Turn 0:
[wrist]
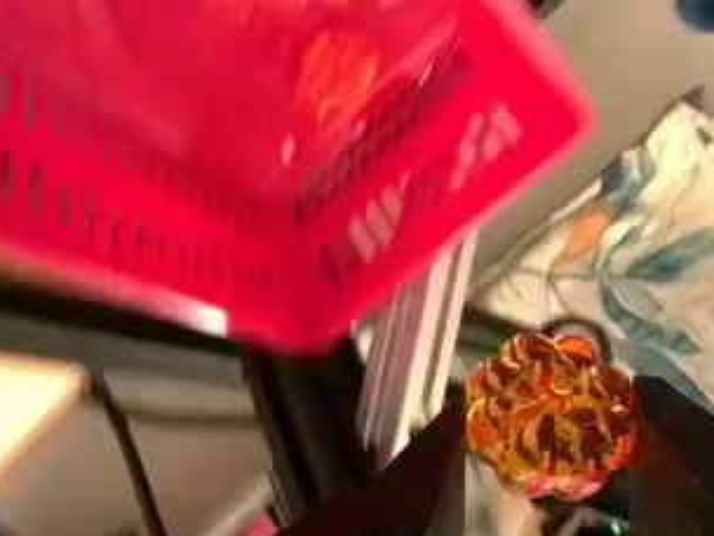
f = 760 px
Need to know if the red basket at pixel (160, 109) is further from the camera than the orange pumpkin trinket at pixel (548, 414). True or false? True.
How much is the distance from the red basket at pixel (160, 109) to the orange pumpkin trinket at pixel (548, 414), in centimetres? 16.0cm.
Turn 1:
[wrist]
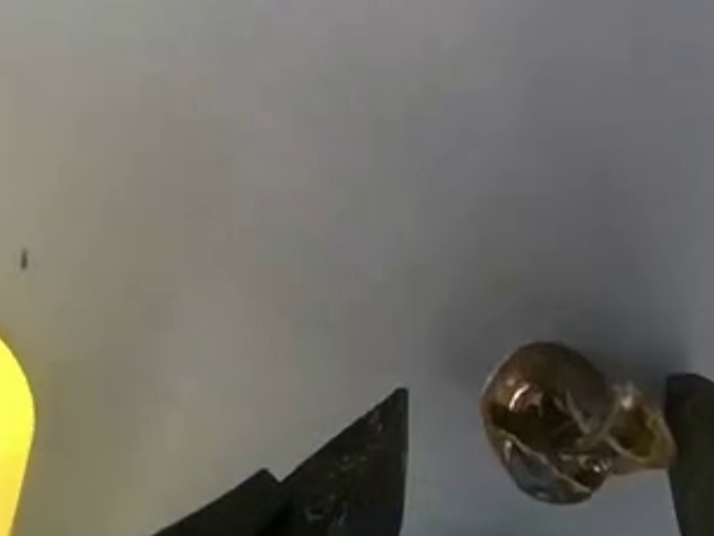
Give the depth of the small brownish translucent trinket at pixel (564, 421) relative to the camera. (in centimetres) 10.5cm.
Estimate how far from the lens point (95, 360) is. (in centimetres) 12.7cm.
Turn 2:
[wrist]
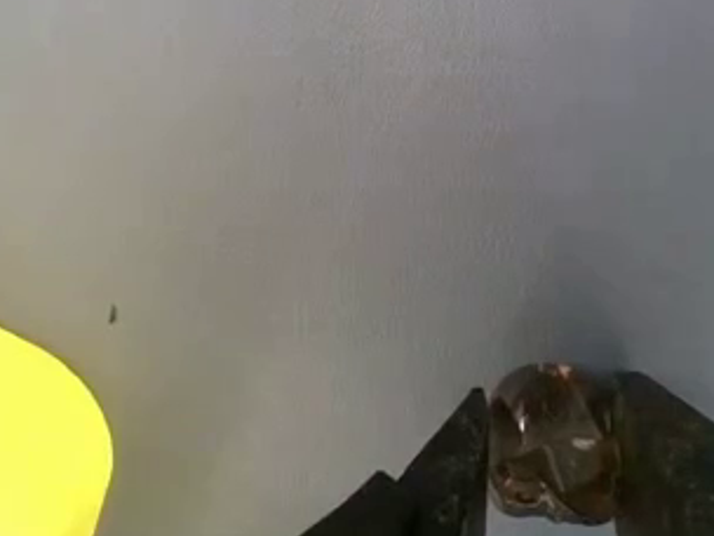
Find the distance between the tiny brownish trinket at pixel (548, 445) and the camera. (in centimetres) 9.6cm.
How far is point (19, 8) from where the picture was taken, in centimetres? 11.0cm.
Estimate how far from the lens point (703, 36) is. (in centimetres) 8.7cm.
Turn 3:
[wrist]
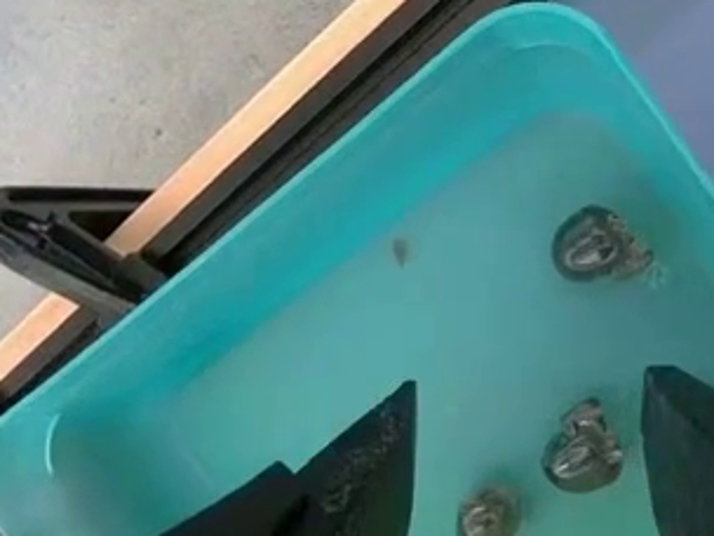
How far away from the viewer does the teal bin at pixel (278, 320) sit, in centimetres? 23.5cm.
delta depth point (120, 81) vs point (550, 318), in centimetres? 101.6cm.
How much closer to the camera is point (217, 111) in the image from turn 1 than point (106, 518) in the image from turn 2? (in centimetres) 4.0cm.
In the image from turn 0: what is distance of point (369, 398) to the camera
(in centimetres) 24.4cm.
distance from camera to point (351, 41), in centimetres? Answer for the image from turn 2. 9.9cm.
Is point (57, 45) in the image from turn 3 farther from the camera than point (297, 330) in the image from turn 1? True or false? True.
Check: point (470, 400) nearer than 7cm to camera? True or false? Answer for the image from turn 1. False.
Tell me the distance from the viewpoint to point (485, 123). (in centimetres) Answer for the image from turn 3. 20.3cm.
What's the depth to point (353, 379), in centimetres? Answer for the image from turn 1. 11.8cm.
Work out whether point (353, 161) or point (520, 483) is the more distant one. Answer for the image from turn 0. Point (353, 161).
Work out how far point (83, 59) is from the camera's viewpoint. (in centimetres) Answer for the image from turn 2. 11.0cm.
